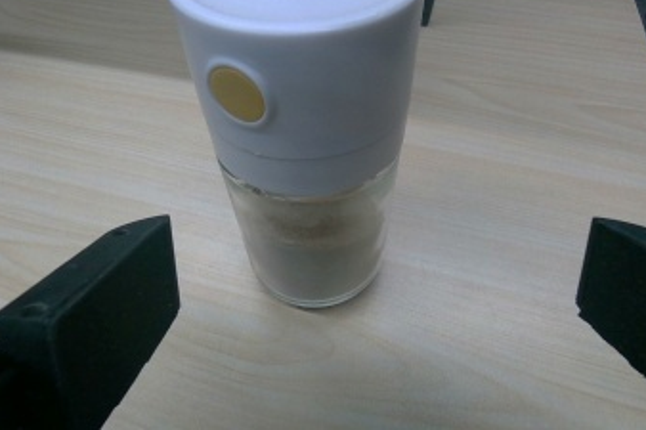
Teleop here, how wide is the yellow disc at 236,90 so I can set the jaws, in centimetres? Number only.
1.7
How much distance separates the camera from the cup, in centimetres? Number only.
9.7
what is distance of the yellow disc at 236,90 to the camera
(Unit: centimetres) Number only.
10.9
